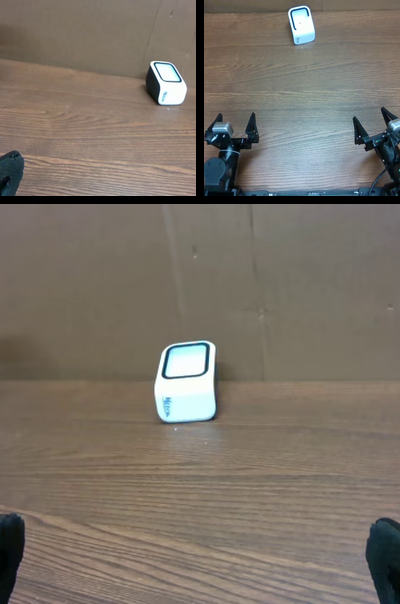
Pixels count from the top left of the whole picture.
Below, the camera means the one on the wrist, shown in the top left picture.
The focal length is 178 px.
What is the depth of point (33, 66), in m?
0.573
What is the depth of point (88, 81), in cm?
54.8
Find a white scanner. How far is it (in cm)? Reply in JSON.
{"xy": [166, 82], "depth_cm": 48.8}
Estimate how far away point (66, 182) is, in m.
0.256
